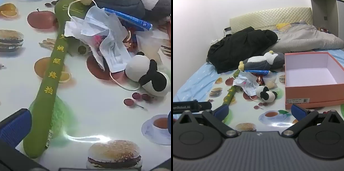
sensor-to-food-print mat at pixel (100, 133) distance	36.6 cm
which nearer point (65, 165) or the small panda plush at pixel (147, 74)	point (65, 165)
camera distance difference point (81, 94) vs point (48, 125)	6.8 cm
sensor-to-long green plush stick at pixel (50, 77) distance	39.4 cm
depth separation point (0, 117) to point (80, 72)	10.1 cm
